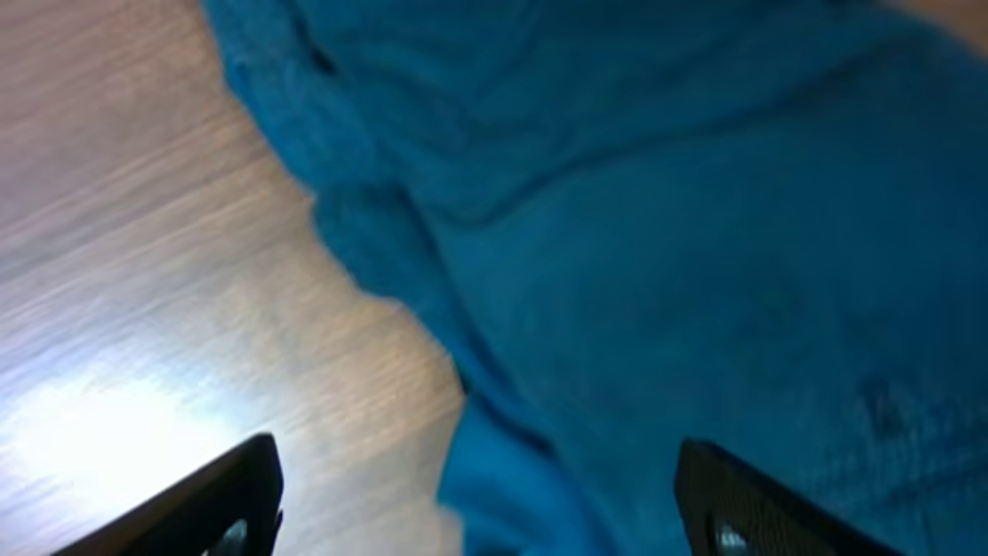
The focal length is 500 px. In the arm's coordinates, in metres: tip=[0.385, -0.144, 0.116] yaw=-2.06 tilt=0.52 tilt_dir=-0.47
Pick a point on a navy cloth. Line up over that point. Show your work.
Navy cloth: at (653, 187)
Where the gripper would land: (492, 392)
Gap right in the image ~ 0.054 m
Gap up in the image ~ 0.072 m
Image right, in the arm's axes = (cos(yaw), sin(yaw)) = (cos(-2.06), sin(-2.06)) = (-0.470, -0.883)
Image up, in the arm's axes = (-sin(yaw), cos(yaw)) = (0.883, -0.470)
Move = gap right * image right + gap up * image up = 0.054 * (-0.470, -0.883) + 0.072 * (0.883, -0.470) = (0.038, -0.082) m
Goal = tip + move = (0.385, -0.144) + (0.038, -0.082) = (0.423, -0.226) m
Length of the move = sqrt(0.038**2 + (-0.082)**2) = 0.090 m
Lined up to begin with (within 0.02 m)? 0.090 >= 0.02, so no
